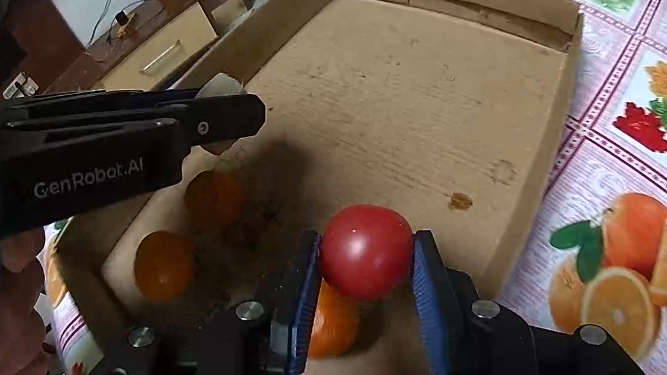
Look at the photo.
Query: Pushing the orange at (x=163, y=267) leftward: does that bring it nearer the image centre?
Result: no
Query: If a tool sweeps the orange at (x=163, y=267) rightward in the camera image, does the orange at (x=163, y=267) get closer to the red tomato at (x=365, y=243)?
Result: yes
